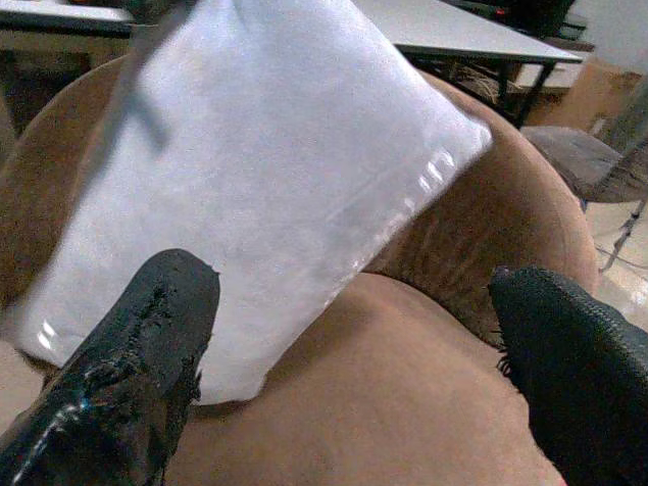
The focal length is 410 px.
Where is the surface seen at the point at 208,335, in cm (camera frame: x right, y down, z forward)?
(-2.5, 2.0, 9.1)

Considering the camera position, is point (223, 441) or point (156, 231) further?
point (223, 441)

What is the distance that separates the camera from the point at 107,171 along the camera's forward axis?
381mm

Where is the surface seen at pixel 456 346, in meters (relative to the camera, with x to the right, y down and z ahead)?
(0.202, 0.158, 0.633)

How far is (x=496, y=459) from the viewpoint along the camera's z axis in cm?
51.5

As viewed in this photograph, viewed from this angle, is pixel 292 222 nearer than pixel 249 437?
Yes

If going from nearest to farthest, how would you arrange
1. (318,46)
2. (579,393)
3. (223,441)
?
(579,393)
(318,46)
(223,441)

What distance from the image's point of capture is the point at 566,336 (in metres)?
0.077

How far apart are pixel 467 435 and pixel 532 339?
510 mm

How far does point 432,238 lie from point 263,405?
0.392 metres

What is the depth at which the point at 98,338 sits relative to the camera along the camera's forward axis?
65 mm

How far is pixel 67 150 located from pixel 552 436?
60.7 cm

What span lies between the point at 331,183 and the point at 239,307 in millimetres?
147

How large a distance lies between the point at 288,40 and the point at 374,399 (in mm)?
420

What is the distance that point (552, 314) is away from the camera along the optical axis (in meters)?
0.082

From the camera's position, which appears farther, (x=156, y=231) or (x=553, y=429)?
(x=156, y=231)

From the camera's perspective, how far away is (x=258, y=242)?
37.4 cm

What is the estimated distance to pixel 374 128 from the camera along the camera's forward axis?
35.3cm

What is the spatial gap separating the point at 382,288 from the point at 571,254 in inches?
11.34

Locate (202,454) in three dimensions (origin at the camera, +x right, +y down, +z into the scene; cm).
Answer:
(-13.4, 23.4, 46.0)

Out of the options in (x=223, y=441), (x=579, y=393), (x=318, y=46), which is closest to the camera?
(x=579, y=393)

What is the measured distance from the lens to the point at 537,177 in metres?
0.619

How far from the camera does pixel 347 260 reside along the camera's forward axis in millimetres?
388
